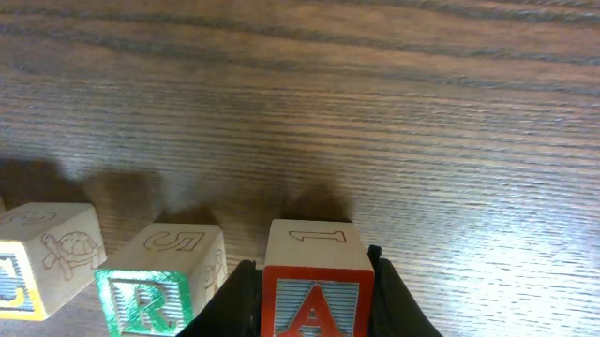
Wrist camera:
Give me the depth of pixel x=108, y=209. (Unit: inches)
Approx. 4.7 in.
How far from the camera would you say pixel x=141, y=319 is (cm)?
Approx. 9.5 cm.
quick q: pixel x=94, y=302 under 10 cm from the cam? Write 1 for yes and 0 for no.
0
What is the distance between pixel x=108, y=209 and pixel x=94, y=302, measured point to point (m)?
Approx. 0.049 m.
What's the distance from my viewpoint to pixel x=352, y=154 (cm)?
Approx. 10.4 cm.
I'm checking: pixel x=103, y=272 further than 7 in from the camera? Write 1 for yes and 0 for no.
0
